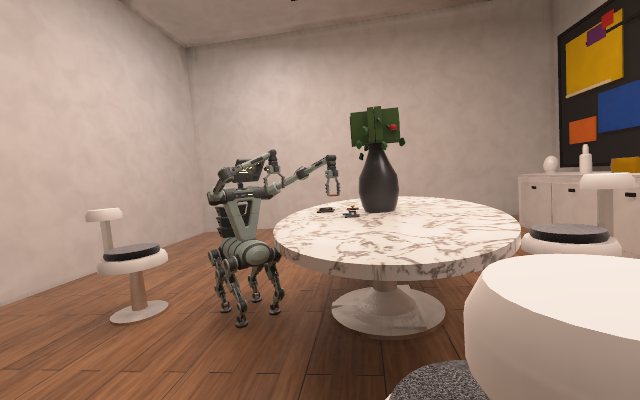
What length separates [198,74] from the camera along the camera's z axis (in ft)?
21.950

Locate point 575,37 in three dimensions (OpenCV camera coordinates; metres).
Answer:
(3.950, -2.512, 4.597)

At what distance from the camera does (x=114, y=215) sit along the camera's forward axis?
2514 millimetres

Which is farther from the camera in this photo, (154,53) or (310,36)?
(310,36)

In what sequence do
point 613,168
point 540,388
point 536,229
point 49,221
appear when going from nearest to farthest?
1. point 540,388
2. point 536,229
3. point 613,168
4. point 49,221

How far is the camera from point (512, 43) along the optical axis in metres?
5.755

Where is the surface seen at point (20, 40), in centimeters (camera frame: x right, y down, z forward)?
(-341.0, -181.6, 338.6)

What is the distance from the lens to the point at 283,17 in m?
5.762

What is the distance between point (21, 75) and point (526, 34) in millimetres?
7912

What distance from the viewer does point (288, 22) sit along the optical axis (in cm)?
595.9

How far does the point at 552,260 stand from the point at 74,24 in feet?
18.836

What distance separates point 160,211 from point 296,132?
312.6 cm

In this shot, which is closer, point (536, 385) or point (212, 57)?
point (536, 385)

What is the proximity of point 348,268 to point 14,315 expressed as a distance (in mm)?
3563

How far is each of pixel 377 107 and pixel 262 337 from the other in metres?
1.729

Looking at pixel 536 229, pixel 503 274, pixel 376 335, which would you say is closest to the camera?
pixel 503 274

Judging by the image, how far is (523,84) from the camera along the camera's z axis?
18.990ft

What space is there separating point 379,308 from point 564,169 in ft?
18.376

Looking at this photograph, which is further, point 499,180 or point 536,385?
point 499,180

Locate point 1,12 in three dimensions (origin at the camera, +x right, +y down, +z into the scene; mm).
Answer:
(-3449, -2031, 3220)

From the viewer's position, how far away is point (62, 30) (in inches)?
152.92

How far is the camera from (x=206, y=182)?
270.90 inches

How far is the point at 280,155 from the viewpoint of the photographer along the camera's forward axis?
6583 millimetres
